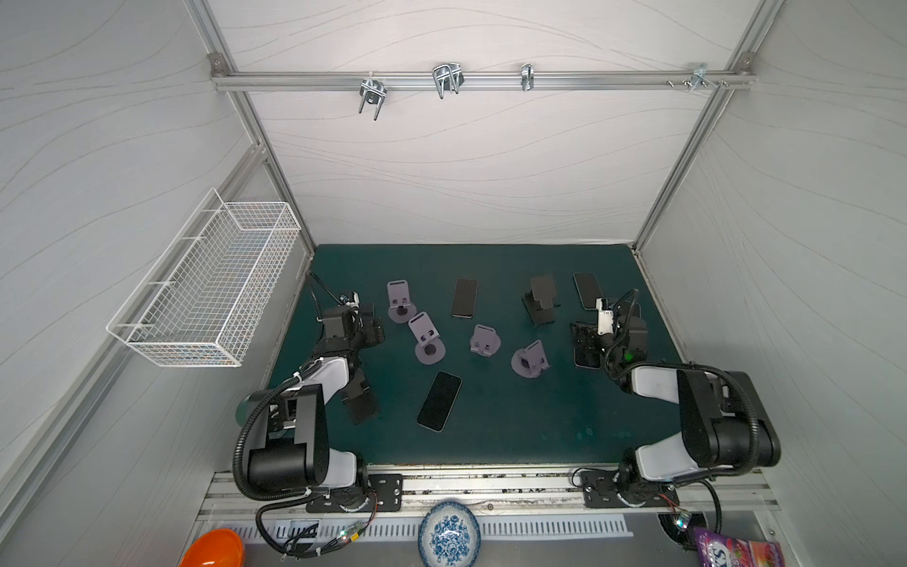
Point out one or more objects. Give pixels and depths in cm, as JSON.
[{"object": "teal phone on black stand", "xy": [370, 327], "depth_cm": 84.6}, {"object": "teal phone", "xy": [434, 414], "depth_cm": 88.0}, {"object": "black stand", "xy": [540, 305], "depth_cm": 99.2}, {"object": "white wire basket", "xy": [201, 304], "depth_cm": 69.2}]
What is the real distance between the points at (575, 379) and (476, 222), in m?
0.582
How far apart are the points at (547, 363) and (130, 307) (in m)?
0.873
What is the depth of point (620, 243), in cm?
127.6
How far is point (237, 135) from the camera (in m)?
0.882
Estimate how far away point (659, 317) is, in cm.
106.5
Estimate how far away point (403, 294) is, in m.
1.000
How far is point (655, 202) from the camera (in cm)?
113.8
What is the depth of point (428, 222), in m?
1.182
